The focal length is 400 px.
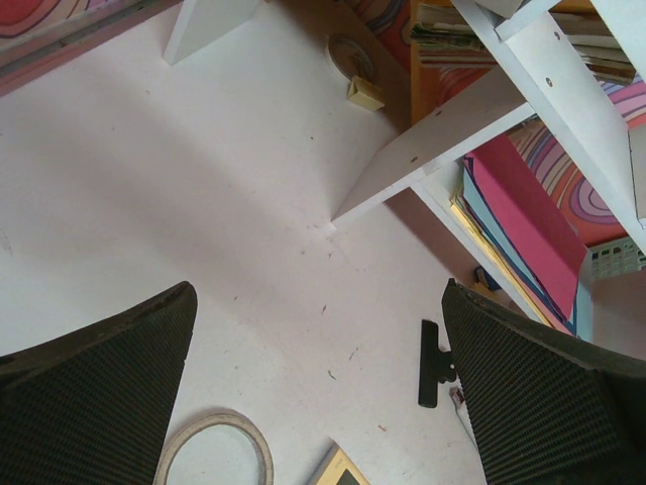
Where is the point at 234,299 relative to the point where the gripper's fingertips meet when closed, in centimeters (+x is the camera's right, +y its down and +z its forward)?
(-7.8, 3.4, 20.8)

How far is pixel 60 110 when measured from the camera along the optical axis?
0.324 meters

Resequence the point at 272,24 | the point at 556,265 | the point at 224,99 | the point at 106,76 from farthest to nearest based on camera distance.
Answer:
the point at 272,24 > the point at 556,265 > the point at 224,99 > the point at 106,76

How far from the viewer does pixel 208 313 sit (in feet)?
1.114

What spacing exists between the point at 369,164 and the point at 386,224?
0.276 ft

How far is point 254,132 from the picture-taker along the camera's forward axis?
436mm

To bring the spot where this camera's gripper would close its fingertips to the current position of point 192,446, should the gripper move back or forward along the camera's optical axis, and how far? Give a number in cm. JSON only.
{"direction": "forward", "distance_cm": 14.7}

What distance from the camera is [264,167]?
1.407ft

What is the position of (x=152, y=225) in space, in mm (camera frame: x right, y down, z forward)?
(-145, -14, 337)

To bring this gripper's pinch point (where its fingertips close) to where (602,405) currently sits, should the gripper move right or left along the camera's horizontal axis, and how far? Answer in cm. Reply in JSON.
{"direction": "right", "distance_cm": 4.6}

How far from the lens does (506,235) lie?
0.417 m

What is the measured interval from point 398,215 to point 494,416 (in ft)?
1.445

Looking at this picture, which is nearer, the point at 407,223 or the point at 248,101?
the point at 248,101

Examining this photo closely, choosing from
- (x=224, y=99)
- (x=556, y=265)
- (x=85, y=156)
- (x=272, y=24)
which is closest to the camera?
(x=85, y=156)

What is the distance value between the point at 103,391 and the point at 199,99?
376mm

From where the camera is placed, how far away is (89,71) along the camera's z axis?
0.350m

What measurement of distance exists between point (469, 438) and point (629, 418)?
481mm

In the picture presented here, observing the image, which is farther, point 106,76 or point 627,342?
point 627,342

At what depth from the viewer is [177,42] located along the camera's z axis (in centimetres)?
37.7

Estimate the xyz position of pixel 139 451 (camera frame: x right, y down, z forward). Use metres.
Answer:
(-0.049, 0.056, 0.104)

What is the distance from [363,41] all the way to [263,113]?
0.277m

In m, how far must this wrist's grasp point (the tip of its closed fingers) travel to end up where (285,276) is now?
0.251

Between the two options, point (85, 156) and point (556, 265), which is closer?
point (85, 156)

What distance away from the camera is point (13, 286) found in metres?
0.268

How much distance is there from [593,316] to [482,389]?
1.559 feet

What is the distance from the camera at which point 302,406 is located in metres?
0.360

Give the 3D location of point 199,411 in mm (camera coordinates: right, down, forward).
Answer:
(-97, 133, 309)
